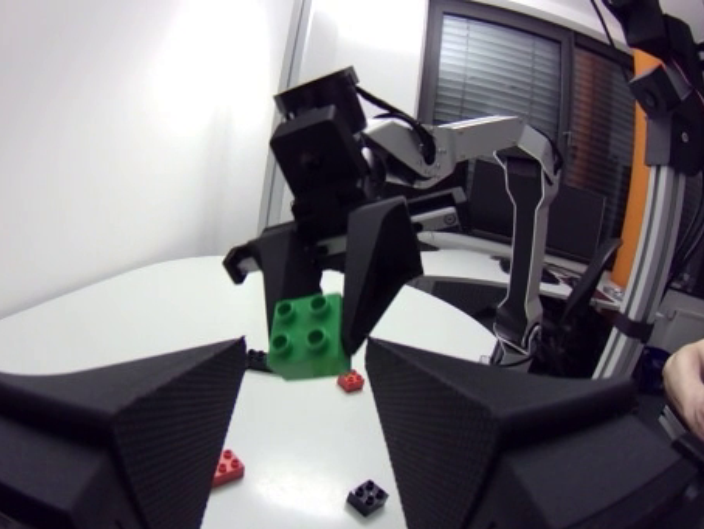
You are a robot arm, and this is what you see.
Please report the distance between the lens and the small green brick at <307, 356>. Report lengths in cm.
=> 13.7 cm
I'm curious how wide the small green brick at <307, 356> is. Report lengths in cm.
=> 2.9 cm
